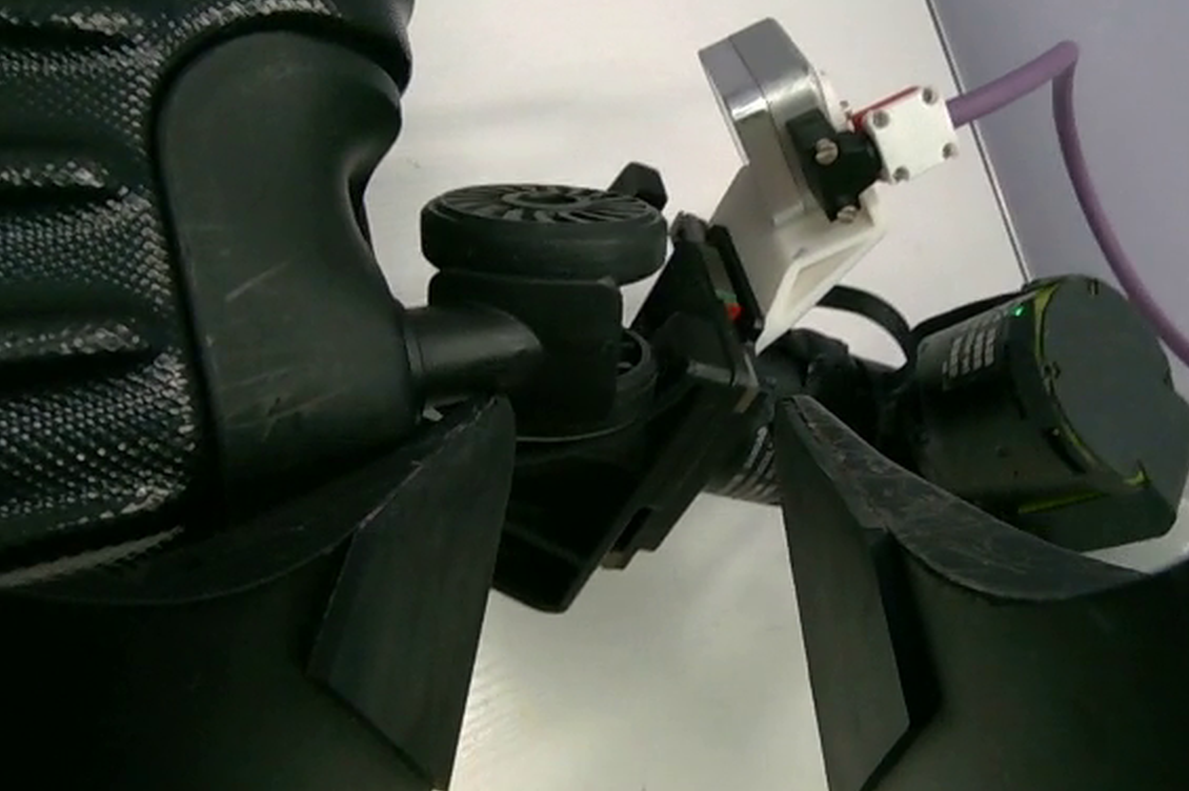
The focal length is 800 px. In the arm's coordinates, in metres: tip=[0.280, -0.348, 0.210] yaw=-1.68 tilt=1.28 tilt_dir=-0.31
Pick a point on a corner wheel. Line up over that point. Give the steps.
Corner wheel: pixel (543, 228)
Spot straight below the gripper: (573, 443)
Offset right in the image ≈ -0.020 m
Offset up in the image ≈ 0.037 m
Image right, in the arm's axes = (cos(yaw), sin(yaw)) = (cos(-1.68), sin(-1.68)) = (-0.109, -0.994)
Image up, in the arm's axes = (-sin(yaw), cos(yaw)) = (0.994, -0.109)
Move = offset right × image right + offset up × image up = -0.020 × (-0.109, -0.994) + 0.037 × (0.994, -0.109) = (0.039, 0.016) m
Goal = tip + move = (0.280, -0.348) + (0.039, 0.016) = (0.319, -0.332) m
Length of the move = √(0.039² + 0.016²) = 0.042 m
Already lined up (within 0.02 m)? 0.042 ≥ 0.02, so no
